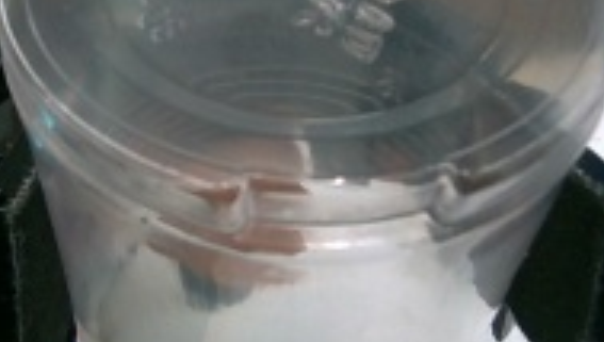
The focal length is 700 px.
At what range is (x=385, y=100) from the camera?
0.070m

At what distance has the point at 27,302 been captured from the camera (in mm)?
80

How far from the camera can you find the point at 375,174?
0.065m

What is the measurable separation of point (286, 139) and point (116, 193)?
0.017 metres

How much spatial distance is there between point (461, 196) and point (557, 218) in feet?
0.103

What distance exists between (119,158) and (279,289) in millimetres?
20

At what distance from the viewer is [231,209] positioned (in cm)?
6.1

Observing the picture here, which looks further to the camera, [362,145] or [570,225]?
[570,225]

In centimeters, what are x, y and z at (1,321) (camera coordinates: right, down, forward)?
(-3.5, 1.7, 7.8)

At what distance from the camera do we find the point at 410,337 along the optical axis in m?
0.081

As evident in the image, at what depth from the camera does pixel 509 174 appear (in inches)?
2.66

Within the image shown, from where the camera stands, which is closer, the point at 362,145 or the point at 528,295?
the point at 362,145

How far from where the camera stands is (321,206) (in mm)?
63

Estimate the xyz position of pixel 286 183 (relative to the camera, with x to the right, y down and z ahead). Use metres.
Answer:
(-0.002, 0.001, 0.062)

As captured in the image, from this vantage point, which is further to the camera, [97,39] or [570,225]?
[570,225]

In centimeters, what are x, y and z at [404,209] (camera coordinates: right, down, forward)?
(0.9, 0.3, 6.5)

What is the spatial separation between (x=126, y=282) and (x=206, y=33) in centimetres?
2.8

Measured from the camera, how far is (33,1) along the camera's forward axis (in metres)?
0.070

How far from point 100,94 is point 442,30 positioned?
36 millimetres

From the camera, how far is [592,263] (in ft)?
0.284
